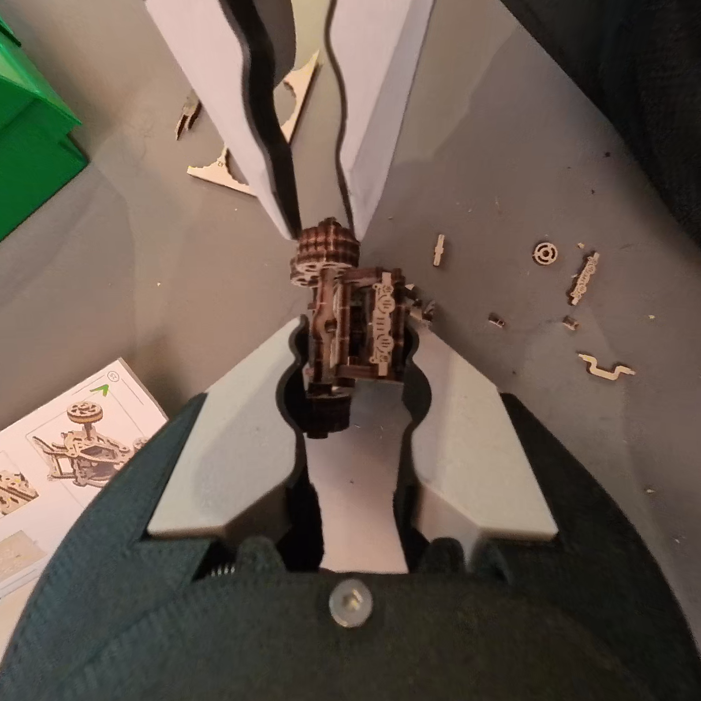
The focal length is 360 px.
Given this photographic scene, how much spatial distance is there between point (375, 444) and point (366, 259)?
0.11 m

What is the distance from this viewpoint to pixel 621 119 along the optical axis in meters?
0.20

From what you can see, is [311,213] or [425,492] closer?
[425,492]

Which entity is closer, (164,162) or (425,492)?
(425,492)

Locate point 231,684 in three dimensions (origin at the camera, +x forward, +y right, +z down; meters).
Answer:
(0.042, -0.014, 0.039)

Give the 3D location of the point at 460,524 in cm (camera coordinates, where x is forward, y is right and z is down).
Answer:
(6.3, 2.0, 3.1)

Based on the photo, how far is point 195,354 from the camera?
22.3 cm

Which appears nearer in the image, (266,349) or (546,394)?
(266,349)

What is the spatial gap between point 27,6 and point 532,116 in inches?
12.88

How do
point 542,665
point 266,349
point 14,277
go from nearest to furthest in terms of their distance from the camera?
point 542,665
point 266,349
point 14,277

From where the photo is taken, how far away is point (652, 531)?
20.2 centimetres

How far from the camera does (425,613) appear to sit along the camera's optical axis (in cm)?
4.7

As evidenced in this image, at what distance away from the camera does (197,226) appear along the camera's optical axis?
22.4 centimetres

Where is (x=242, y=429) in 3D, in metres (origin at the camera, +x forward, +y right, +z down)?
(0.082, -0.025, 0.018)

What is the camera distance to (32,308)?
0.754ft

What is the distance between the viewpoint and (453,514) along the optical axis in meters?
0.06

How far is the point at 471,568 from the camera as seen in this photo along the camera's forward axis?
0.07 m

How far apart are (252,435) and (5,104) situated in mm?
215

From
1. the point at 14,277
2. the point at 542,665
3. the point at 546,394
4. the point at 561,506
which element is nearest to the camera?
the point at 542,665

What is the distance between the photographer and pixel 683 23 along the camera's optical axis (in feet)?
0.44

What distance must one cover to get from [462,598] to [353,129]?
0.330 feet

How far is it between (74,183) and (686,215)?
0.34m

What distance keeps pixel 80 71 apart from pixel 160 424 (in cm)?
23.1
